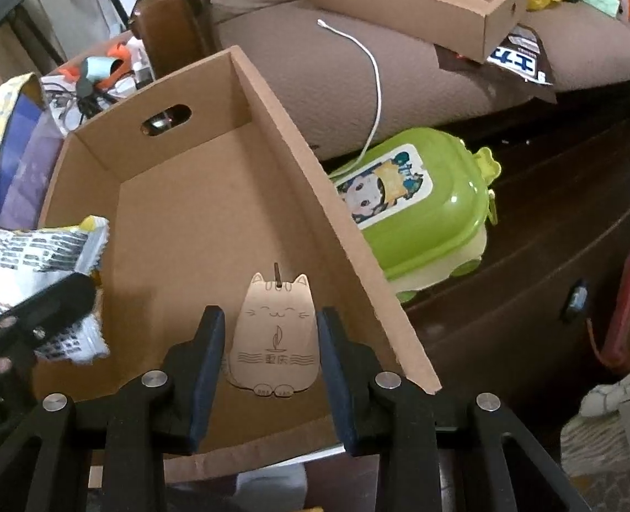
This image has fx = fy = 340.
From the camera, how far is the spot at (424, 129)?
46 centimetres.

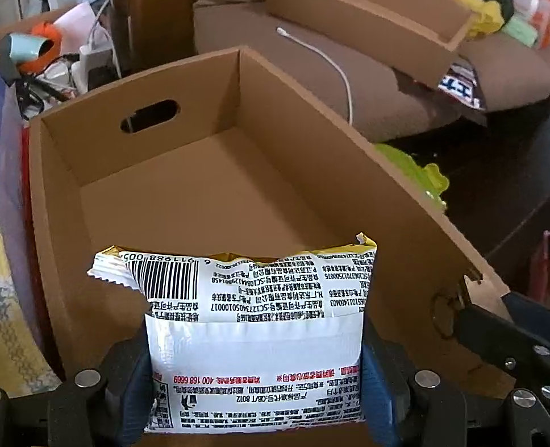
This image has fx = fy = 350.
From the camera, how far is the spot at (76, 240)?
26 centimetres.

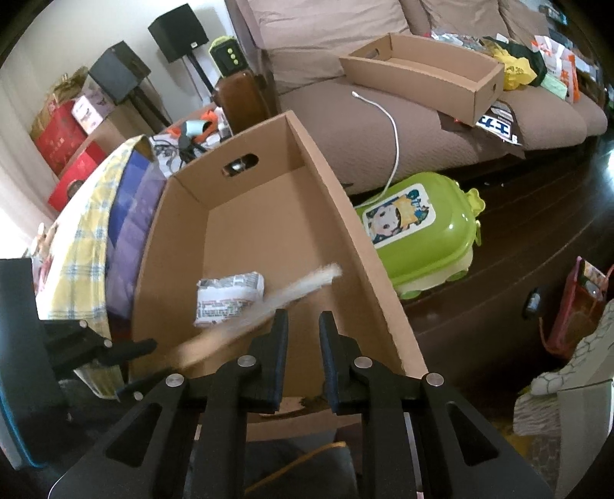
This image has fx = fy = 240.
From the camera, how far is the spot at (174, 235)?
31 centimetres.

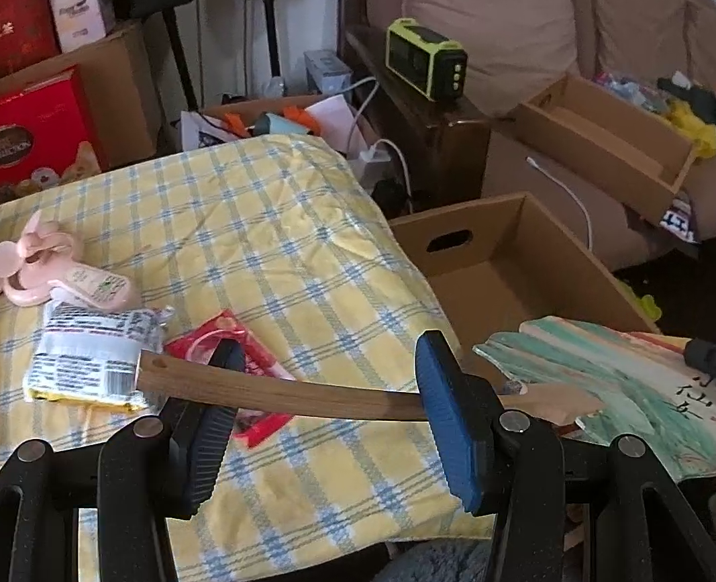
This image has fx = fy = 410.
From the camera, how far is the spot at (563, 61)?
83 centimetres.

